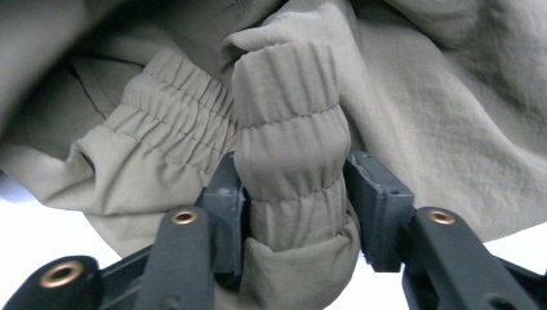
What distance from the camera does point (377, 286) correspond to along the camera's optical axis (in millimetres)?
146

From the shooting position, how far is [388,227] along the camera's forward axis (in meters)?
0.075

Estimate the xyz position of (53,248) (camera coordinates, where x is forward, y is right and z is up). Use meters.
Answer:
(0.127, -0.100, -0.043)

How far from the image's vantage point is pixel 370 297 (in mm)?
144

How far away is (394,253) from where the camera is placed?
0.075 meters

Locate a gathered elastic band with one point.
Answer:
[290, 155]

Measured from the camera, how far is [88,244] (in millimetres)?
114

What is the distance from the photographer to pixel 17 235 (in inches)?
4.98

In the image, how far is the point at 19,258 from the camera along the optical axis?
12.3 cm

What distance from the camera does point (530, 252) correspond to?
0.563ft
